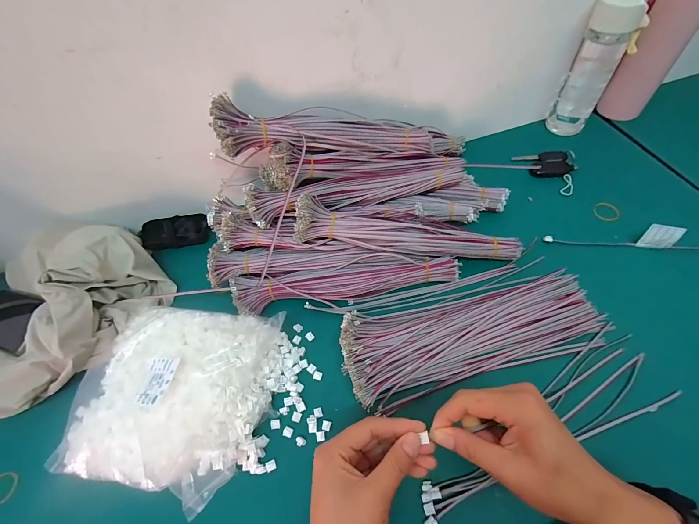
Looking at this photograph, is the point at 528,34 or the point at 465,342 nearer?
the point at 465,342

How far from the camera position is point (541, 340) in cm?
36.0

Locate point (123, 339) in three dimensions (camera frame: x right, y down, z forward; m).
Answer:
(-0.272, 0.094, 0.380)

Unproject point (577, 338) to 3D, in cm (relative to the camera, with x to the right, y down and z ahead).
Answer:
(26.1, 8.7, 36.2)

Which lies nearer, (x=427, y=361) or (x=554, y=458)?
(x=554, y=458)

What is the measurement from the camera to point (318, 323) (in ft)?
1.357

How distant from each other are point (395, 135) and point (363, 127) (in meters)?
0.047

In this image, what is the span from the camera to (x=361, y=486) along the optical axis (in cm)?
22.9

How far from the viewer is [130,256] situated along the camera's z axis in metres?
0.437

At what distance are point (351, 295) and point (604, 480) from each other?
11.31 inches

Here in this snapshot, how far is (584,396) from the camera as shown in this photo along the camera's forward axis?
34.1 cm

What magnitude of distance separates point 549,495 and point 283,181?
0.386 meters

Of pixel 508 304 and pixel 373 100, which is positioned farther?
pixel 373 100

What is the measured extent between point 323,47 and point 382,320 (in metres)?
0.349

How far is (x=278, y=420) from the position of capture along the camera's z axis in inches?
13.96

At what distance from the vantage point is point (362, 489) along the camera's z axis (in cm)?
22.7

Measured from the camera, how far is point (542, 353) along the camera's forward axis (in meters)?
0.361

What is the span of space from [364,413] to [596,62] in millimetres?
606

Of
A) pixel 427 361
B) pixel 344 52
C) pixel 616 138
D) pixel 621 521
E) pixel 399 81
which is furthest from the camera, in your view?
pixel 616 138

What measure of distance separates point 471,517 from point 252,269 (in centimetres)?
35.4

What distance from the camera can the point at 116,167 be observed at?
0.597 metres

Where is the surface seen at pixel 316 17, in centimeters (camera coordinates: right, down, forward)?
(-3.9, -28.9, 37.5)

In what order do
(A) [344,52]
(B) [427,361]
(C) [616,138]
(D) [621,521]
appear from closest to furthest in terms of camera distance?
(D) [621,521], (B) [427,361], (A) [344,52], (C) [616,138]
